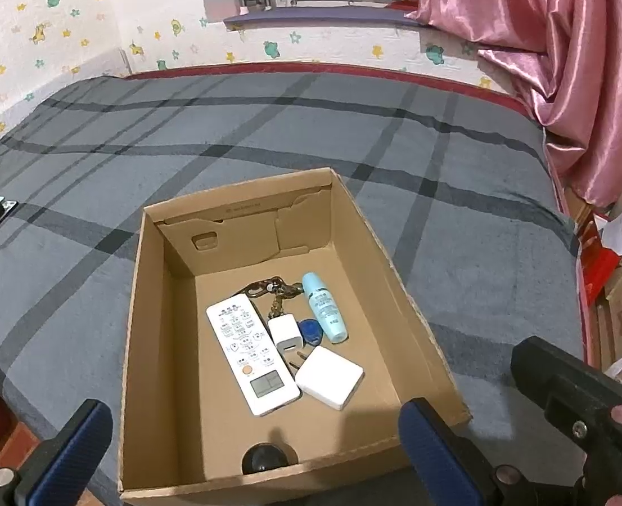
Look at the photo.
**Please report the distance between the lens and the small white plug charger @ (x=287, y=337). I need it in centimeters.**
32.8 cm.

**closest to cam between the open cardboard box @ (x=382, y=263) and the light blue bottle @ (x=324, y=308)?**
The open cardboard box.

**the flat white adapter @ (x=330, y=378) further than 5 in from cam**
Yes.

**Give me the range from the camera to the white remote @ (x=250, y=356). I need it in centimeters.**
31.8 cm.

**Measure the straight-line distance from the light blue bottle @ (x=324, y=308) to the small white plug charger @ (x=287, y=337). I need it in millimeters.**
51 mm.

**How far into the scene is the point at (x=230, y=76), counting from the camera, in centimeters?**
110.3 cm.

